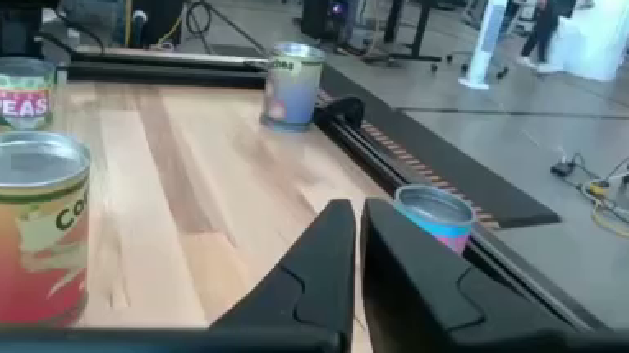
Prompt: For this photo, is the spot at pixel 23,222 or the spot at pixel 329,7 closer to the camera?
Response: the spot at pixel 23,222

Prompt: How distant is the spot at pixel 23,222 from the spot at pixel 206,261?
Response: 151 millimeters

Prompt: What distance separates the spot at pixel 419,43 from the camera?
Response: 4895 millimeters

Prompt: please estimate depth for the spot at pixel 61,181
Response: 272 millimeters

